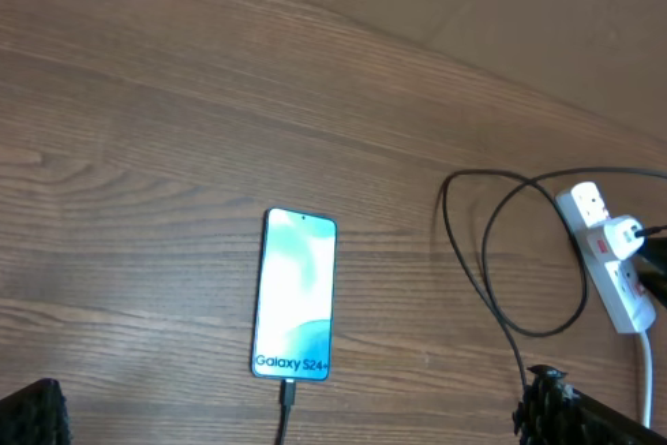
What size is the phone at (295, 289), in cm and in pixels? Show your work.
Physical size: about 15.5 cm
Edges: (290, 377), (300, 213)
Size in the image = sqrt((300 - 290)^2 + (377 - 213)^2) = 164 px
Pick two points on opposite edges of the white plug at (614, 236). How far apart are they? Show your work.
Physical size: about 5.3 cm
Edges: (611, 218), (618, 260)
Size in the image = sqrt((618 - 611)^2 + (260 - 218)^2) = 43 px
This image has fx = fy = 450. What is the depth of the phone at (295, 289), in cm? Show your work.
Depth = focal length * physical size / size in the image = 450 * 15.5 / 164 = 42.5 cm
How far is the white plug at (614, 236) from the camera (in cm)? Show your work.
Depth = focal length * physical size / size in the image = 450 * 5.3 / 43 = 55.5 cm
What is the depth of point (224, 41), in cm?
46.4
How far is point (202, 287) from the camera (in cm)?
39.5
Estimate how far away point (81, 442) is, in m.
0.333
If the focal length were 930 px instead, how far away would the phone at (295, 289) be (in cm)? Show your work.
Depth = focal length * physical size / size in the image = 930 * 15.5 / 164 = 87.9 cm
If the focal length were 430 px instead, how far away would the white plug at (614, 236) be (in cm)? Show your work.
Depth = focal length * physical size / size in the image = 430 * 5.3 / 43 = 53.0 cm
